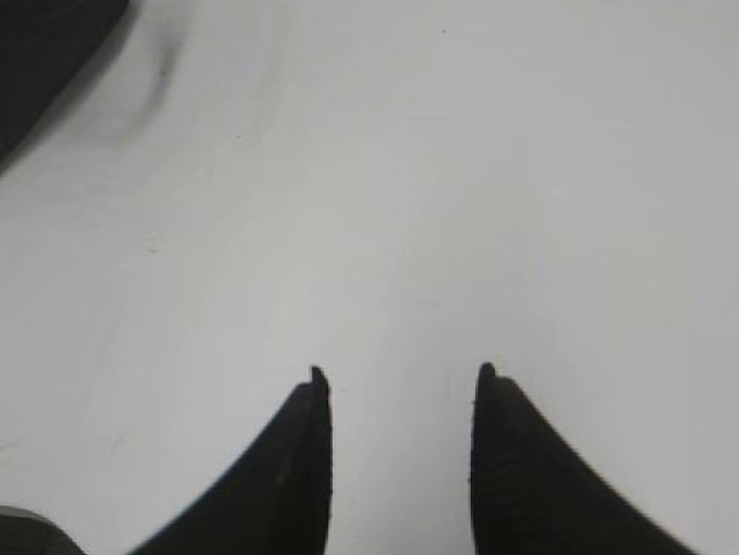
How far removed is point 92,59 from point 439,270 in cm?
27.0

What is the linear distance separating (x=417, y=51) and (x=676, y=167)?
18.5 centimetres

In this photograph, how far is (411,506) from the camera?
32.4 cm

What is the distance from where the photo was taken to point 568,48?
1.642ft

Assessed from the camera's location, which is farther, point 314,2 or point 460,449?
point 314,2

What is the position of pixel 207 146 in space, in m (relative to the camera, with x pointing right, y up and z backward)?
(-0.096, 0.078, -0.446)

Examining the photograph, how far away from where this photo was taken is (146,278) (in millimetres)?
392

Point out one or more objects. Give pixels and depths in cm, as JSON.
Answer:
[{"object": "bag", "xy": [2, 51], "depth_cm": 40.0}]

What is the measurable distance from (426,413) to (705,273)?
0.18 m

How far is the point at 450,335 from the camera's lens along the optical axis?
1.225ft

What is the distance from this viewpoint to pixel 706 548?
314 mm

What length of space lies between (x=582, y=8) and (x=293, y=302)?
0.32 meters

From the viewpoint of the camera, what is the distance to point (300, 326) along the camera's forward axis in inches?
14.83

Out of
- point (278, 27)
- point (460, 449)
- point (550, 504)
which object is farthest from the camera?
point (278, 27)

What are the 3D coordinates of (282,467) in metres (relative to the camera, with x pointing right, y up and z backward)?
(-0.010, -0.023, -0.090)

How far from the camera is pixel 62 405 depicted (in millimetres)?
352

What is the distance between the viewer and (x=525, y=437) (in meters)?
0.10

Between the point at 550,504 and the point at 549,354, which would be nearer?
the point at 550,504
